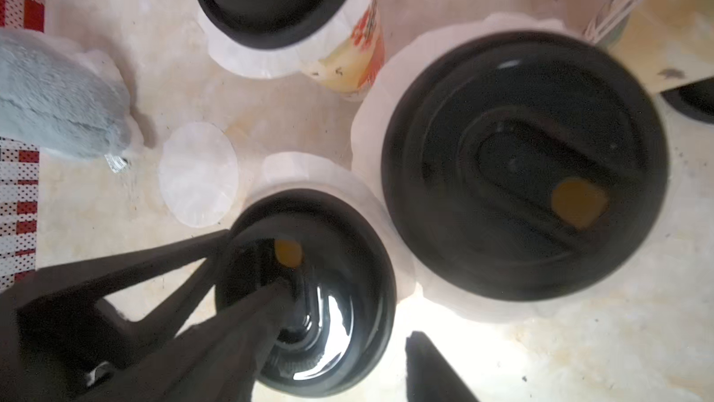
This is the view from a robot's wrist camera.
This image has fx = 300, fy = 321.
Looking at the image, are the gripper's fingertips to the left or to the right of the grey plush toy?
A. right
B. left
A
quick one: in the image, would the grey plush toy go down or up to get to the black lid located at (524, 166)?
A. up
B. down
B
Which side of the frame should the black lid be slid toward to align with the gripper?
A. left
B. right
A
